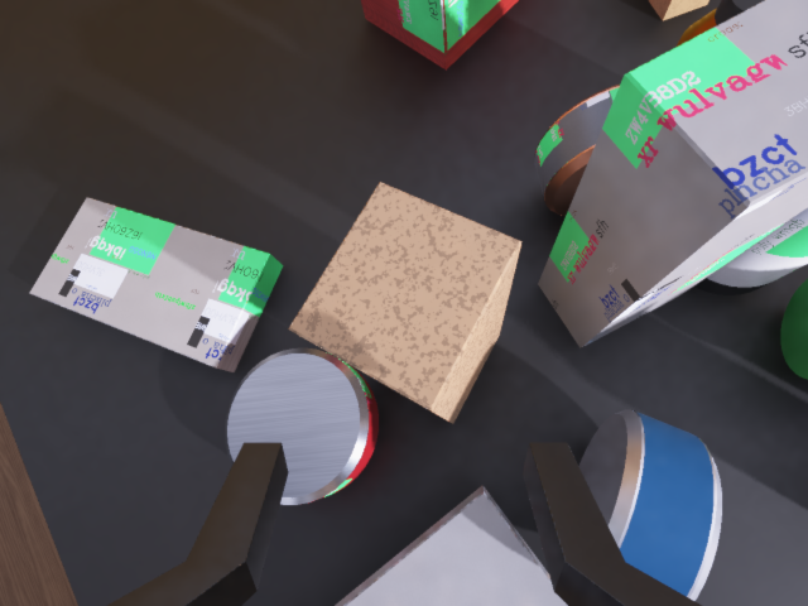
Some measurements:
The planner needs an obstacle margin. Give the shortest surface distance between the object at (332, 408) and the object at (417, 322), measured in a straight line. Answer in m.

0.005

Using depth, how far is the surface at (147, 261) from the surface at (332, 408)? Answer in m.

0.176

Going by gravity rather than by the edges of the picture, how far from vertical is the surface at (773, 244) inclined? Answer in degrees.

0

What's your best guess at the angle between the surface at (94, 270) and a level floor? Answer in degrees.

0

